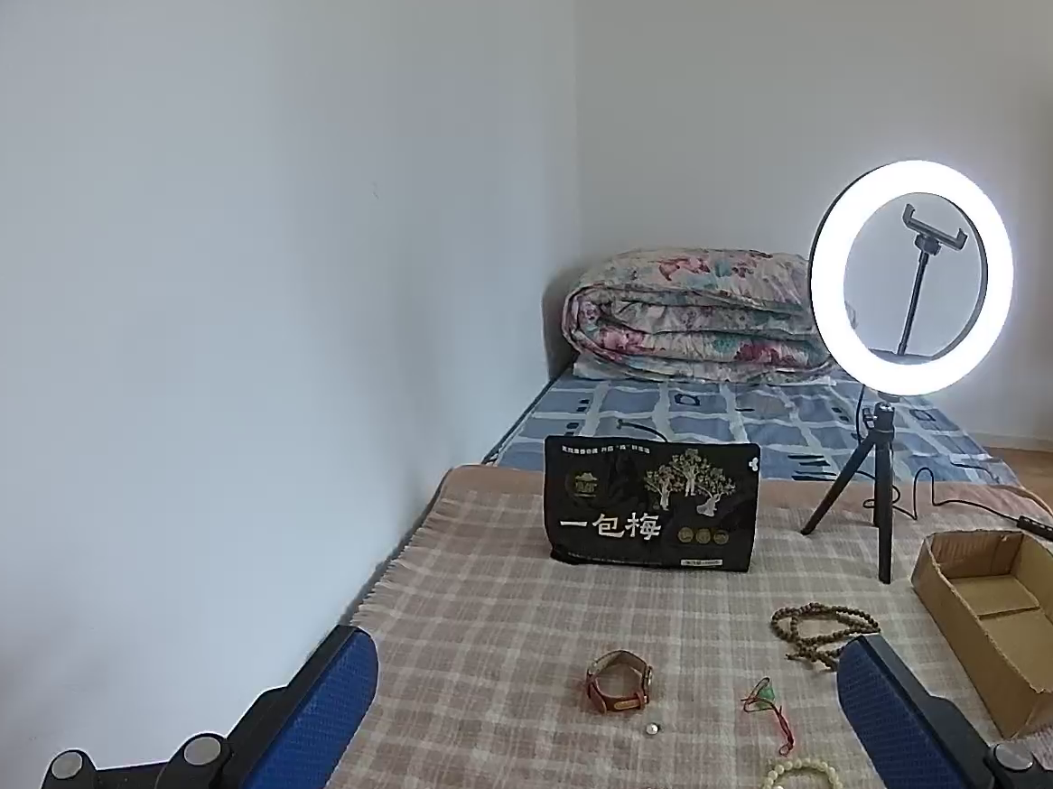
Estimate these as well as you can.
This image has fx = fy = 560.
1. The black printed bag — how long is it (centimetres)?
23.9 cm
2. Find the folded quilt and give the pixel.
(690, 325)
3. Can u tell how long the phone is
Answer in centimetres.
Not in view
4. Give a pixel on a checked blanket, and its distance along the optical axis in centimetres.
(465, 645), 51.2 cm
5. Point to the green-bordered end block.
Not in the image
